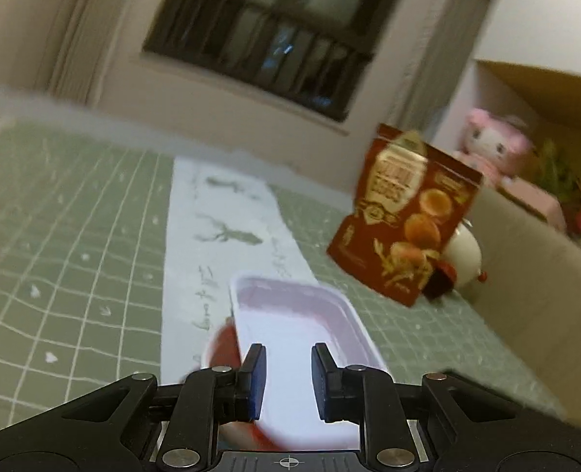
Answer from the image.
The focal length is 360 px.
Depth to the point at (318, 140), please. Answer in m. 2.358 m
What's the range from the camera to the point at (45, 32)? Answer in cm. 147.8 cm
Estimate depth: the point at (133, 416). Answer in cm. 6.9 cm
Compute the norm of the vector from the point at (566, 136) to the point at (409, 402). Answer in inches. 66.5 in
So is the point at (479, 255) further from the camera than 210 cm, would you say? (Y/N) N
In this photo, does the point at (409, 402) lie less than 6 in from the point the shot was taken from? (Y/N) Y
